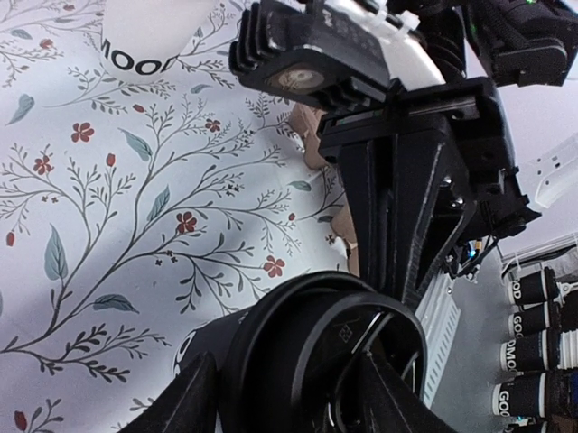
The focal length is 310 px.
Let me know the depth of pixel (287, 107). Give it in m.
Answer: 0.306 m
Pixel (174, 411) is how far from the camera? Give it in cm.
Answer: 5.9 cm
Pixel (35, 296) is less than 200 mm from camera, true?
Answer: yes
